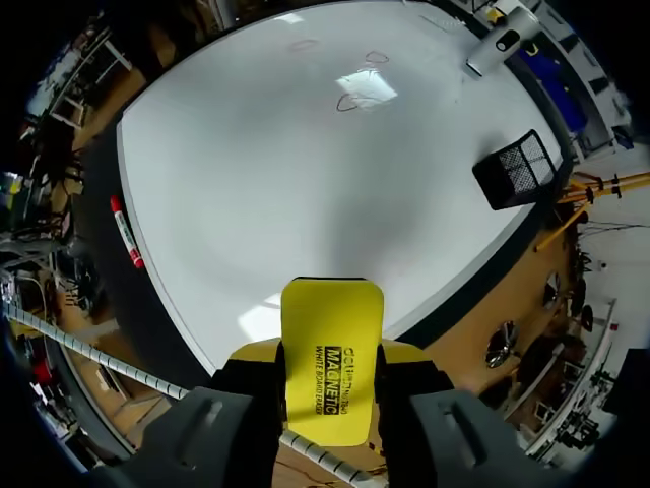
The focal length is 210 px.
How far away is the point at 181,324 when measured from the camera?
217 mm

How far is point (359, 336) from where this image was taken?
0.278ft

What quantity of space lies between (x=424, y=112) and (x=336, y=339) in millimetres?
301

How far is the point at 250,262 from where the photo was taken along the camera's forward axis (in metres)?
0.223

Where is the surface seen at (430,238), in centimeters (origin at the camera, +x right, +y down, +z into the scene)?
(11.8, -1.2, 23.4)

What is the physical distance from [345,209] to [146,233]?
27.1cm

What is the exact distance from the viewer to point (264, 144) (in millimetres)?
224

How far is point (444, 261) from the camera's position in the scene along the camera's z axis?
0.771ft

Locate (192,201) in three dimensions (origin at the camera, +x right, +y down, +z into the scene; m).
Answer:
(-0.169, -0.058, 0.219)

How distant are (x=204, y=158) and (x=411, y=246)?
276mm

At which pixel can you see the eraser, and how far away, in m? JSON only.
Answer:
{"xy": [330, 356], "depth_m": 0.085}

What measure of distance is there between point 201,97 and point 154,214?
0.614 ft

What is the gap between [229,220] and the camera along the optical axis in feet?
0.726

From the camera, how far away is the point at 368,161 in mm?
230

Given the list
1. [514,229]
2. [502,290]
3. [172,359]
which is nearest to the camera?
[172,359]

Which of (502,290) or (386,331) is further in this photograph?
(502,290)

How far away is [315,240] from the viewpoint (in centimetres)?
22.7

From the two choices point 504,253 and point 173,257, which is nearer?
point 173,257
